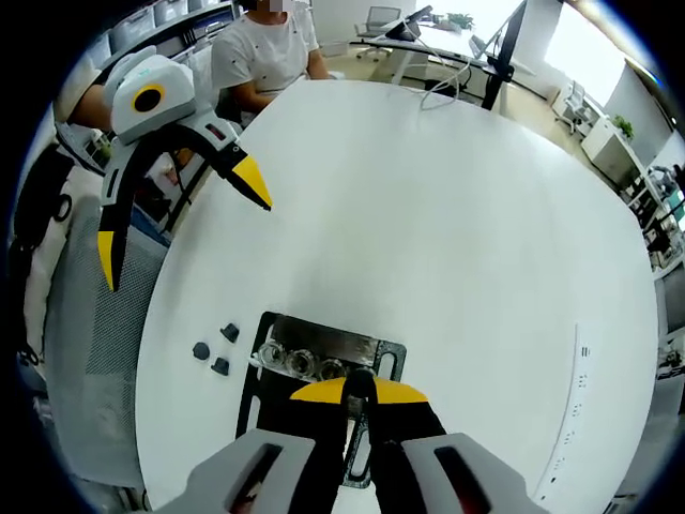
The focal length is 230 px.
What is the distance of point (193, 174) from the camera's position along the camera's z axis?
1.160 m

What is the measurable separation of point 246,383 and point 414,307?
0.178 metres

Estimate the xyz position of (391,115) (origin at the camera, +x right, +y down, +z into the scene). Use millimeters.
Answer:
(67, -268, 320)

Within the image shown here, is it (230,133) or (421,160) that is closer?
(230,133)

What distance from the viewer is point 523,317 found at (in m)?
0.200

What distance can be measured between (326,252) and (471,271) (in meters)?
0.155

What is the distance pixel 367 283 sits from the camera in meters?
0.219

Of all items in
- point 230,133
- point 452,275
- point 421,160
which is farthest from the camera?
point 421,160

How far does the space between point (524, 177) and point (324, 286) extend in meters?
0.363

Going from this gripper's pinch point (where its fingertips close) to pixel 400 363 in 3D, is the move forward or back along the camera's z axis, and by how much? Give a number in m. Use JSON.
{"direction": "forward", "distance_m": 0.062}

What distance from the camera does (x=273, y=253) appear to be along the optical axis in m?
0.232

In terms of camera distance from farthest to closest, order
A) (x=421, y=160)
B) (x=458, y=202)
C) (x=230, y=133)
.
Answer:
1. (x=421, y=160)
2. (x=458, y=202)
3. (x=230, y=133)

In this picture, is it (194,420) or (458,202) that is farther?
(458,202)

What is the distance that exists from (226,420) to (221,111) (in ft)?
3.527

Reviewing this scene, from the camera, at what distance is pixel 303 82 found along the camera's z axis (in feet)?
1.268

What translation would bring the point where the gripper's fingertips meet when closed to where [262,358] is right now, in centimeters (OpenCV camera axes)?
(-6.9, 0.1, 2.2)

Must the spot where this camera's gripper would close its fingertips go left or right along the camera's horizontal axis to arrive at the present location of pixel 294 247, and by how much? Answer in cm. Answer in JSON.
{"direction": "left", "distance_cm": 6.4}

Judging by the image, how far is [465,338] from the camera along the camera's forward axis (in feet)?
0.645

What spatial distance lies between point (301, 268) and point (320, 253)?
25 mm

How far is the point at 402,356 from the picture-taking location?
18.9 centimetres

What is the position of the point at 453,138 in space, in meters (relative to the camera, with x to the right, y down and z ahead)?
(0.165, -0.216, 0.298)

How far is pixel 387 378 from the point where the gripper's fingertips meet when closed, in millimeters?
73

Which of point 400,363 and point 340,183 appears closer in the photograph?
point 400,363

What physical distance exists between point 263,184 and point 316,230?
87 millimetres

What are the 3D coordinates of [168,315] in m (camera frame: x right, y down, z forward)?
(-0.226, 0.054, 0.208)

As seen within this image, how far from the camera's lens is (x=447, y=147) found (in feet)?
0.949

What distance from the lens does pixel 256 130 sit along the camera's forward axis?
1.040ft
